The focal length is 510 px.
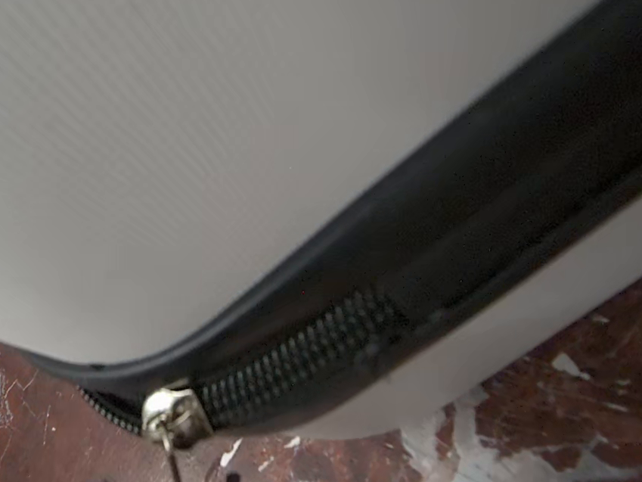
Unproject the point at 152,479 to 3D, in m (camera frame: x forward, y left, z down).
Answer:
(0.208, 0.070, 0.094)

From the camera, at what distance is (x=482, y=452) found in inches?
6.88

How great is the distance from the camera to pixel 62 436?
23.5cm

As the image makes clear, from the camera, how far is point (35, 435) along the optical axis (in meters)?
0.24

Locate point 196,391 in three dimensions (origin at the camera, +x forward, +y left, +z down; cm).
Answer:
(8.9, 2.2, 2.5)

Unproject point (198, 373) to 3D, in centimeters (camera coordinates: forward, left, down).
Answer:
(8.7, 2.1, 2.2)

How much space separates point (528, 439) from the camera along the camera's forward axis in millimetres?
173

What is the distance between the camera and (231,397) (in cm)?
8.8

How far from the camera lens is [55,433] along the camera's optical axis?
237 millimetres

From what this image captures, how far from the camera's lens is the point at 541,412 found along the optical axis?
17.4cm

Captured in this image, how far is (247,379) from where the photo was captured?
87 mm

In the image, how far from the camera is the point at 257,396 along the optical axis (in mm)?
87
